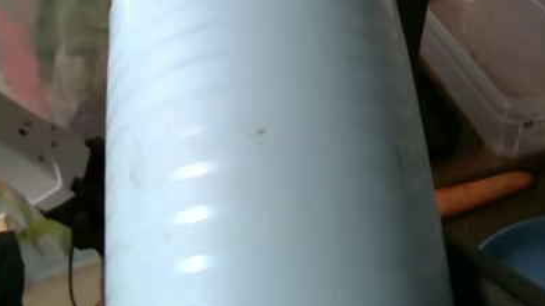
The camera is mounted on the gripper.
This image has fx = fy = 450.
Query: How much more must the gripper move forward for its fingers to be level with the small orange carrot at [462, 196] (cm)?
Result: Close to 28.9 cm.
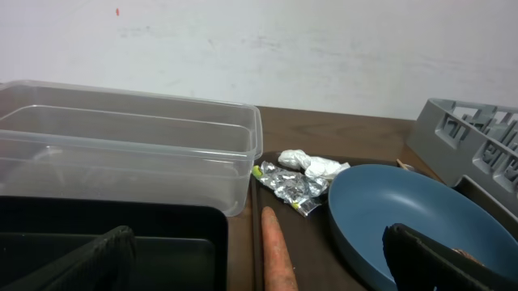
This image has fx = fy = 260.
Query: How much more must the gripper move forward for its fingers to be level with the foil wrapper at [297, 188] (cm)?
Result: Close to 21.9 cm.
